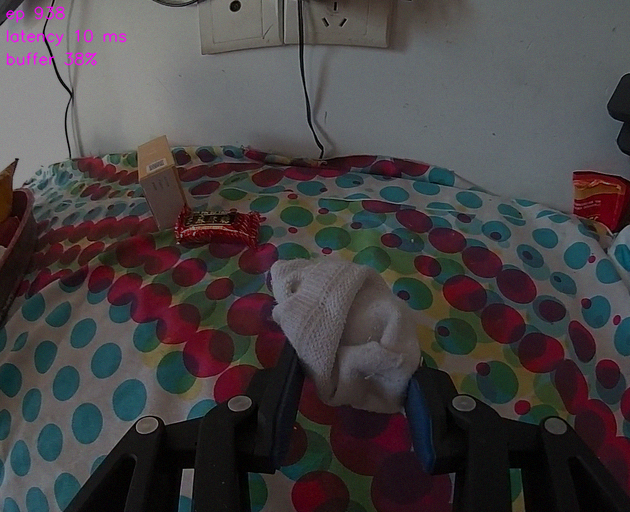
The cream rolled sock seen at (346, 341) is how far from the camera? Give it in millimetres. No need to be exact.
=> The depth is 99 mm.
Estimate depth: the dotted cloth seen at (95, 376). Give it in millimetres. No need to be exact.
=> 142 mm.
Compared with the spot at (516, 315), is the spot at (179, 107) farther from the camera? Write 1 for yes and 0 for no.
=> 1
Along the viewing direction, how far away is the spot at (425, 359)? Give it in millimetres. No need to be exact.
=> Roughly 144 mm from the viewpoint.
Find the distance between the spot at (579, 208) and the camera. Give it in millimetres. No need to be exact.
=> It's about 225 mm away.
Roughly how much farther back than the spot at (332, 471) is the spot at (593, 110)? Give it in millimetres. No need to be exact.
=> Just about 59 mm.
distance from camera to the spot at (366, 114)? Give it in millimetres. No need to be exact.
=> I'd say 249 mm.
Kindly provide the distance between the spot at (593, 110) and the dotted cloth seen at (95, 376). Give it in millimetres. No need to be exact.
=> Roughly 415 mm in a straight line.
